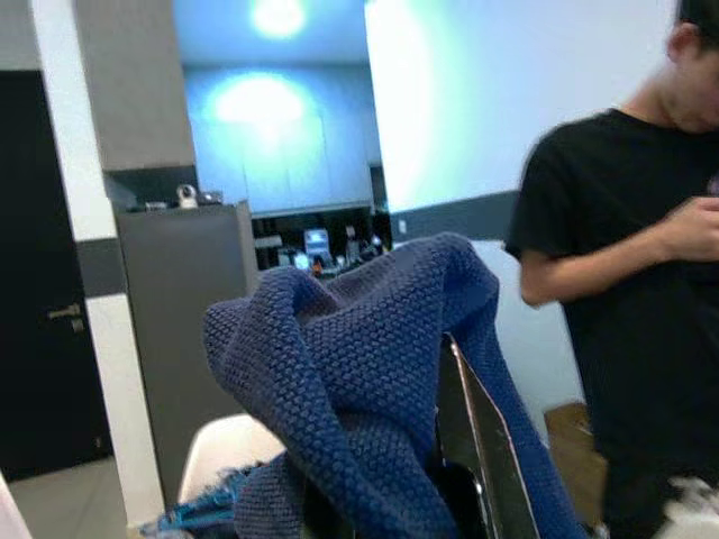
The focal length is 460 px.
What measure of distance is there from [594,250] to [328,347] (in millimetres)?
870

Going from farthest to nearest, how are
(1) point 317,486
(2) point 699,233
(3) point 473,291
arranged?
(2) point 699,233
(3) point 473,291
(1) point 317,486

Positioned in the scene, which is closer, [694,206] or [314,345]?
[314,345]

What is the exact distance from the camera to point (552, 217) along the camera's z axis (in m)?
0.851

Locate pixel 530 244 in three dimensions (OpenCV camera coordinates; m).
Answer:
(0.318, -0.047, 0.872)

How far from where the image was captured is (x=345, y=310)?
0.243 feet

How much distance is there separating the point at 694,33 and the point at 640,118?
0.152 metres

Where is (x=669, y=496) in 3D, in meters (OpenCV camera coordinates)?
(0.497, 0.370, 0.746)

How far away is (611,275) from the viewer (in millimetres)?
786

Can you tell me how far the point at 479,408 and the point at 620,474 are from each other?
3.073 ft

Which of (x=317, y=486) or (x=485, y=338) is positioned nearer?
(x=317, y=486)

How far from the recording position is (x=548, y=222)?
853 millimetres

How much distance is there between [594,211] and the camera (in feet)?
2.665

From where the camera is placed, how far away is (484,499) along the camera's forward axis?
0.069 m

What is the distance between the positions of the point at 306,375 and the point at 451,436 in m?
0.027

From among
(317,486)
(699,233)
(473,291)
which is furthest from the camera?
(699,233)

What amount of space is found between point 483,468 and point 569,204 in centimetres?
86.4

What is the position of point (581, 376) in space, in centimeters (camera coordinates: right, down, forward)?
(44.5, 22.0, 93.4)

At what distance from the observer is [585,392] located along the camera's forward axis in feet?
3.031

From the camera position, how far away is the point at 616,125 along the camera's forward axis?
32.62 inches

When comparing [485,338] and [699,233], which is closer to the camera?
[485,338]

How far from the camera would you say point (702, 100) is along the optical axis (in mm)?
718
